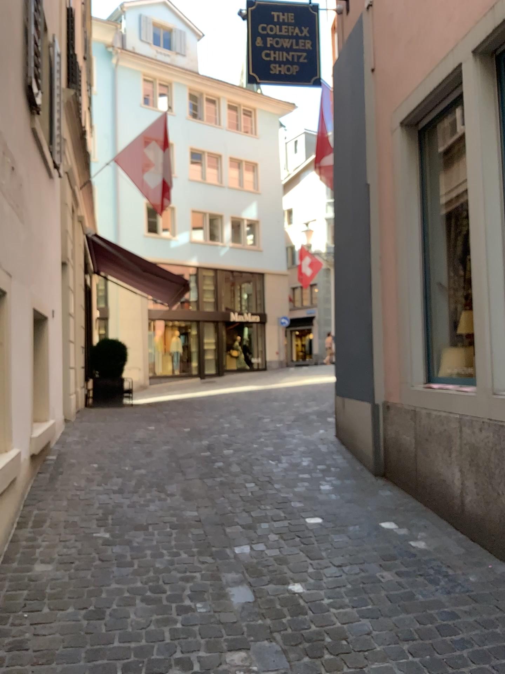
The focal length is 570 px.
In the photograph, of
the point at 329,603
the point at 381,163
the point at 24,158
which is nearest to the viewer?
the point at 329,603

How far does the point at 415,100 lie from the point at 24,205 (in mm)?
2948

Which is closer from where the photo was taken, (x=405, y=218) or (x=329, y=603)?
(x=329, y=603)

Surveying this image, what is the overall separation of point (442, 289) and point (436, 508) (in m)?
1.55

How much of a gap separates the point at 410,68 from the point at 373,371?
2.39 metres

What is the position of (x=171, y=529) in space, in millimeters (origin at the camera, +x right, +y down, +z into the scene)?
(-520, 1221, 3580)

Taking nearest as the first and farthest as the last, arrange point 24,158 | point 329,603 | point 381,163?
point 329,603 < point 24,158 < point 381,163

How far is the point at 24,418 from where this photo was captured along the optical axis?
3.96 metres

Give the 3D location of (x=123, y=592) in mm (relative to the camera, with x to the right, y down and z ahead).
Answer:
(-637, 1260, 2787)

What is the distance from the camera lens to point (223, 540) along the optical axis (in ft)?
11.3

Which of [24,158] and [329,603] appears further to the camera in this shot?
[24,158]

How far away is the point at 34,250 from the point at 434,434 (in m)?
3.40

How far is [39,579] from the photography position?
2.88m

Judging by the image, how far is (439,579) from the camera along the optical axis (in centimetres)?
288

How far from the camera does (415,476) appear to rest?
413 centimetres

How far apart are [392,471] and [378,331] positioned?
1161 millimetres

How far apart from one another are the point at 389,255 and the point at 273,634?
3150 mm

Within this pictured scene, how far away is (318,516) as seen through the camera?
12.5ft

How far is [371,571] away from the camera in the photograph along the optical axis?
9.80 feet

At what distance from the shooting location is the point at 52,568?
3002mm

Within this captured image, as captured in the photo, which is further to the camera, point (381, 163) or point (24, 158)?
point (381, 163)

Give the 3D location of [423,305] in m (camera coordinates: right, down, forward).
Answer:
(1.29, -0.22, 4.31)

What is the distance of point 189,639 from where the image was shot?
2.41 m
